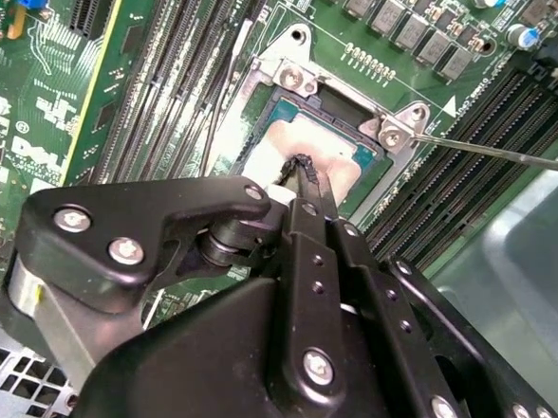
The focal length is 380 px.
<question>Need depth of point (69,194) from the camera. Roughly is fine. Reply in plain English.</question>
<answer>The camera sees point (69,194) at a depth of 3 in.</answer>
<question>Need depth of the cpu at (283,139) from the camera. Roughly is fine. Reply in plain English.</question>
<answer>The camera sees the cpu at (283,139) at a depth of 6 in.</answer>
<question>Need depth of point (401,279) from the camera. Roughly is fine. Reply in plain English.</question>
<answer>The camera sees point (401,279) at a depth of 5 in.</answer>
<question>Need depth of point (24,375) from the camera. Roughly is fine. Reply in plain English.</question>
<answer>The camera sees point (24,375) at a depth of 9 in.</answer>
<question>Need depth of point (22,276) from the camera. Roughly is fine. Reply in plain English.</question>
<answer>The camera sees point (22,276) at a depth of 3 in.</answer>
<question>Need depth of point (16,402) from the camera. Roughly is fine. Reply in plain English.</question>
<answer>The camera sees point (16,402) at a depth of 9 in.</answer>
